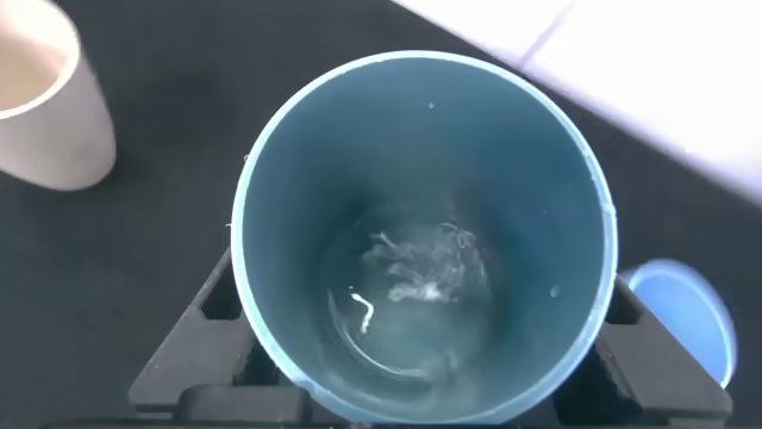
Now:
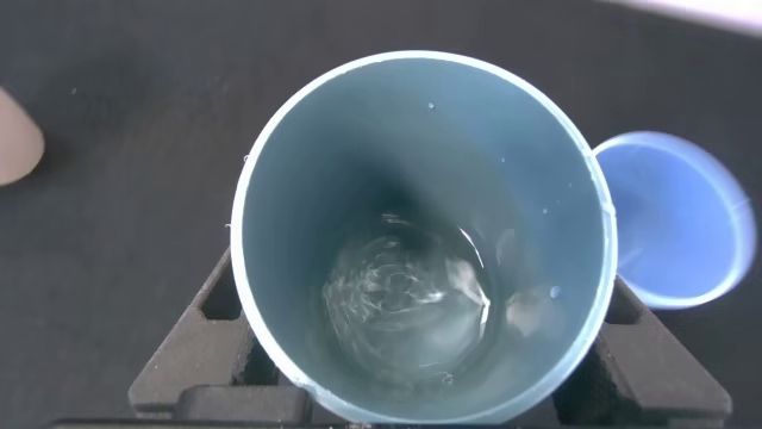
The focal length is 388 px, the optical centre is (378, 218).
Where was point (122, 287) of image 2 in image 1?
hidden
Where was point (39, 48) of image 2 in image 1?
[121, 54]
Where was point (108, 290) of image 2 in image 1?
[180, 317]
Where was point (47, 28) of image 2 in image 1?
[130, 35]
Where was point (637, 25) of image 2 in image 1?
[631, 148]
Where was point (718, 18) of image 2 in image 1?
[683, 155]
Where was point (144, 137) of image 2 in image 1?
[224, 167]
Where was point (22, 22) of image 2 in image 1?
[104, 23]
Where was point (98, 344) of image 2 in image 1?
hidden
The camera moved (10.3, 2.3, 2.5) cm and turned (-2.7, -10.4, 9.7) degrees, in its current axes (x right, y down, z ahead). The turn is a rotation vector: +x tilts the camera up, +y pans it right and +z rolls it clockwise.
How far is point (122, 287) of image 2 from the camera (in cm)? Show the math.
In image 1: hidden, so can't triangulate
Depth by eye ≈ 24.7 cm
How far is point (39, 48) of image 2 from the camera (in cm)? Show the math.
In image 1: (121, 54)
Lens distortion: small
With the camera's turn undone = (121, 54) rotated by (2.7, 10.4, -9.7) degrees = (186, 86)
Shift in x = 186 - 39 = 147 px
Pixels from centre = 186 - 378 = -192 px
Depth = (focal length · move right - pixels from centre · move ahead) / shift = (388 · 10.3 - (-192) · 2.5) / 147 = (3996.4 - (-480)) / 147 = 4476.4 / 147 = 30.5 cm
